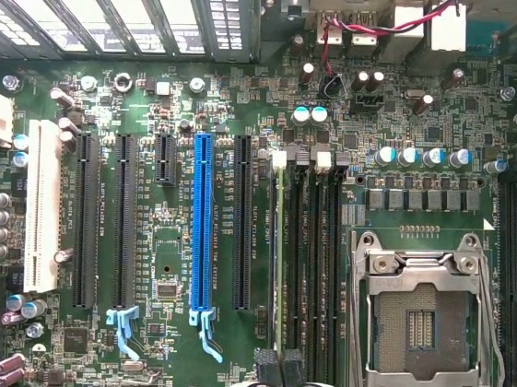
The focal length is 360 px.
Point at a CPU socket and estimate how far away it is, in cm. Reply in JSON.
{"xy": [424, 318], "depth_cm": 19.3}
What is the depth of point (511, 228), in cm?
19.6
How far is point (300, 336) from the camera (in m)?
0.191
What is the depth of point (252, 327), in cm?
19.3
